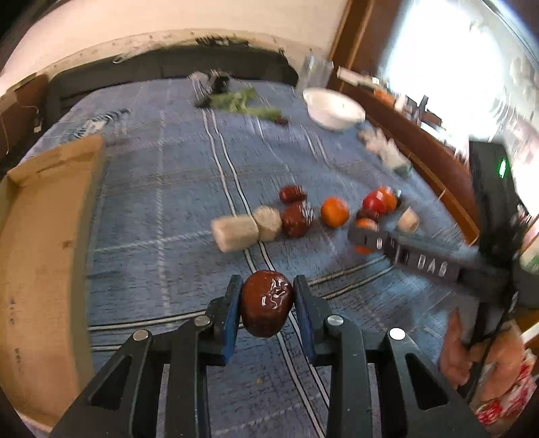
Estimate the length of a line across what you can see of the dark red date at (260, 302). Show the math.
Real span ≈ 2.6 cm
Endpoints: (241, 301), (292, 306)
Apparent span = sqrt((292 - 241)^2 + (306 - 301)^2) = 51 px
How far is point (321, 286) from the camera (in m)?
0.166
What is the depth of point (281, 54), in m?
1.025
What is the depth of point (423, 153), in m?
0.560
